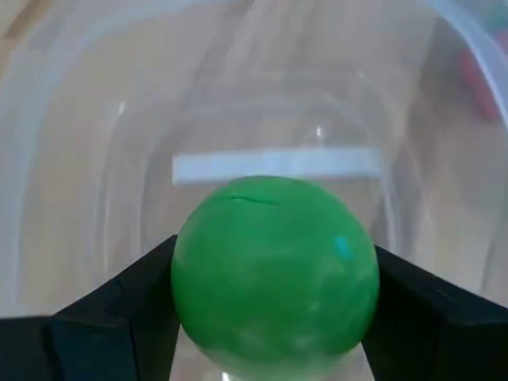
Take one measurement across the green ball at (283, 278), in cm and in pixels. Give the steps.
Real span ≈ 4.6 cm
Endpoints: (171, 278), (379, 278)
Apparent span = 379 − 171 = 208 px
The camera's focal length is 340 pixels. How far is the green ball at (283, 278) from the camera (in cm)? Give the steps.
Distance = focal length × real span / apparent span = 340 × 4.6 / 208 = 7.5 cm
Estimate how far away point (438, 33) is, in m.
0.150
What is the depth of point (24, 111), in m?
0.170
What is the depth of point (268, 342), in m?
0.070
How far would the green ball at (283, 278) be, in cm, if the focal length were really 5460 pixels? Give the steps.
Distance = focal length × real span / apparent span = 5460 × 4.6 / 208 = 120.7 cm
